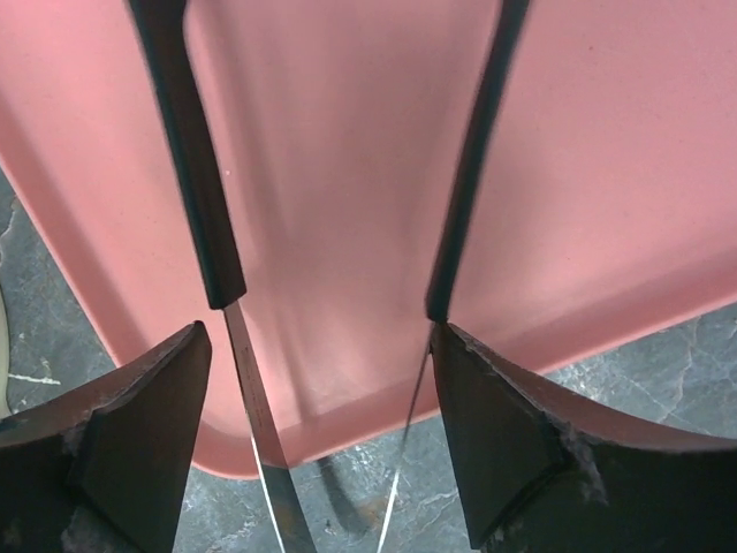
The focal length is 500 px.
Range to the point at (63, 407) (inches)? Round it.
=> 3 inches
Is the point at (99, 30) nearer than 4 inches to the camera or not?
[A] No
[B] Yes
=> [A] No
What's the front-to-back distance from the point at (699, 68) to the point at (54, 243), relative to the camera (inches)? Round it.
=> 1 inch
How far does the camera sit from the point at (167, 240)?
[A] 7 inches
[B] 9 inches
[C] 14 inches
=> [A] 7 inches
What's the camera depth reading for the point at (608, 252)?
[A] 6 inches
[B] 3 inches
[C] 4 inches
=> [A] 6 inches
